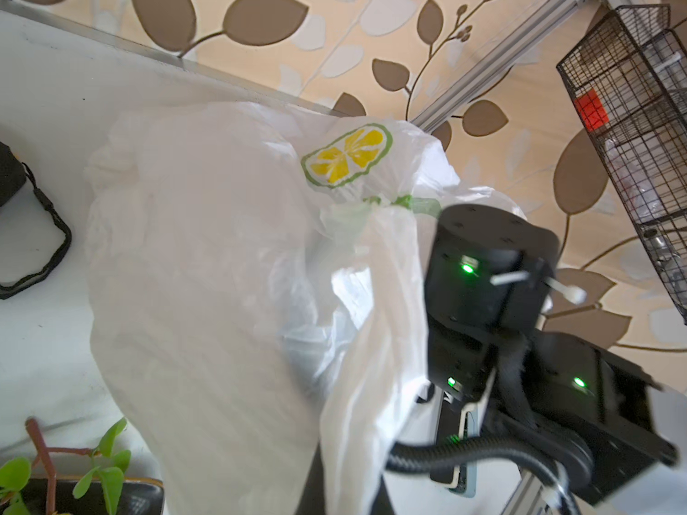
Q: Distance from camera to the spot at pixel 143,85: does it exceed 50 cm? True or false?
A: False.
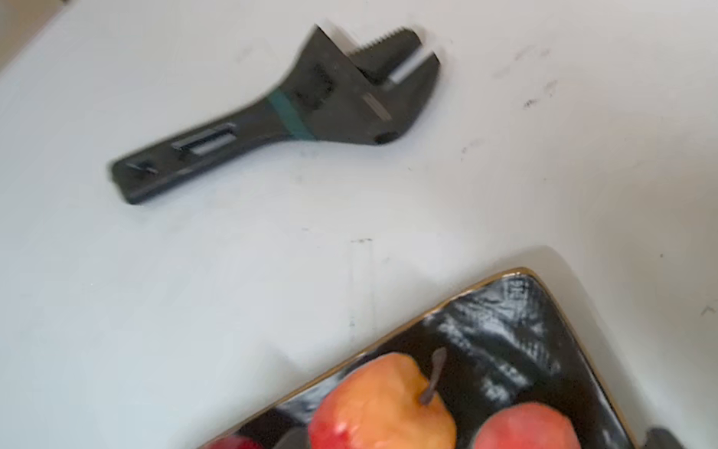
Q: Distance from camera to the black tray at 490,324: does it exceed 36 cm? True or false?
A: False.
